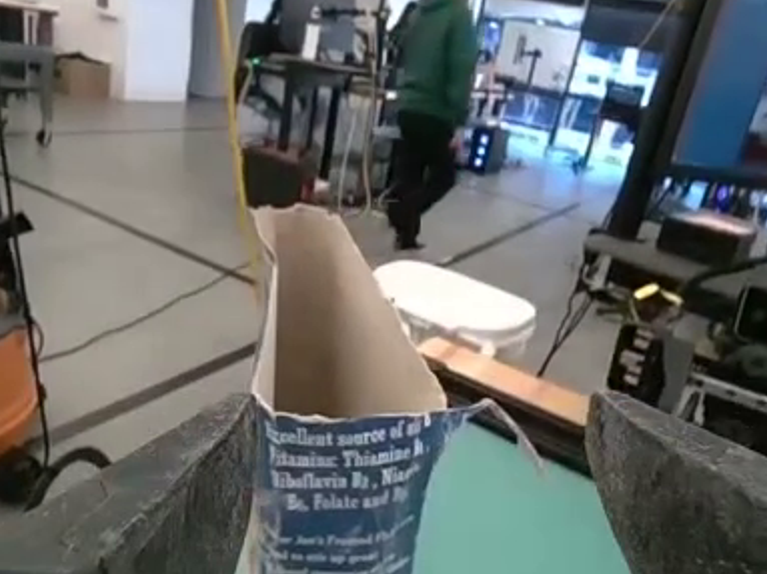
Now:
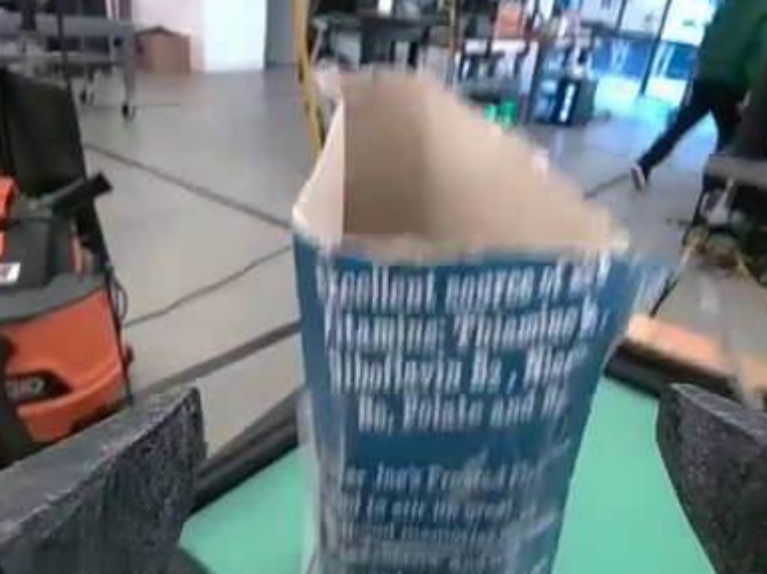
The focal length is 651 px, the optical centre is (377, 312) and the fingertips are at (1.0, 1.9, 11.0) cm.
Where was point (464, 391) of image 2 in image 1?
[347, 492]
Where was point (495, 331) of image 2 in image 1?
[365, 460]
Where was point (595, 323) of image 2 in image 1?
[422, 452]
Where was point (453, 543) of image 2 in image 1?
out of view
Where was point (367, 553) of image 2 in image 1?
out of view
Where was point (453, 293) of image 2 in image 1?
[342, 440]
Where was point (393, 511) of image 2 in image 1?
[306, 560]
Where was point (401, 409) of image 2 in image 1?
[312, 502]
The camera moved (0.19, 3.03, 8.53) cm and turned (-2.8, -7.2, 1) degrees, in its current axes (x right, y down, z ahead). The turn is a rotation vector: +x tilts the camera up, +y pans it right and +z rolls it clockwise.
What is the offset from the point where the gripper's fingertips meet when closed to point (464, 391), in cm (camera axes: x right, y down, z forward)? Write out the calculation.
Match in image 1: (347, 492)
Lens distortion: small
Without the rotation = (347, 492) rotated by (2.8, 7.2, -1) degrees = (432, 458)
Disparity in y = 458 - 391 = 67 px
Pixels from centre = 458 - 312 = 146 px
Depth = (focal length · move down - pixels from centre · move ahead) / disparity = (651 · 3.03 - 146 · 8.53) / 67 = (1972.53 - 1245.38) / 67 = 727.15 / 67 = 10.9 cm
Right of the camera = (x - centre x) · depth / focal length = (464 - 377) · 10.9 / 651 = 1.5 cm
Down from the camera = (y - centre y) · depth / focal length = (391 - 312) · 10.9 / 651 = 1.3 cm
From the fingertips = (right, down, depth) - fingertips = (1.5, 1.3, 10.9) - (1.0, 1.9, 11.0) = (0.5, -0.6, -0.1) cm
Would closing now pinch that exact spot? yes
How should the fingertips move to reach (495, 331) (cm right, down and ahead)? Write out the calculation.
Match in image 1: (365, 460)
Lens distortion: small
Without the rotation = (365, 460) rotated by (2.8, 7.2, -1) degrees = (449, 427)
Disparity in y = 427 - 331 = 96 px
Pixels from centre = 427 - 312 = 115 px
Depth = (focal length · move down - pixels from centre · move ahead) / disparity = (651 · 3.03 - 115 · 8.53) / 96 = (1972.53 - 980.95) / 96 = 991.58 / 96 = 10.3 cm
Right of the camera = (x - centre x) · depth / focal length = (495 - 377) · 10.3 / 651 = 1.9 cm
Down from the camera = (y - centre y) · depth / focal length = (331 - 312) · 10.3 / 651 = 0.3 cm
From the fingertips = (right, down, depth) - fingertips = (1.9, 0.3, 10.3) - (1.0, 1.9, 11.0) = (0.9, -1.6, -0.7) cm
Would closing now pinch that exact spot? maybe
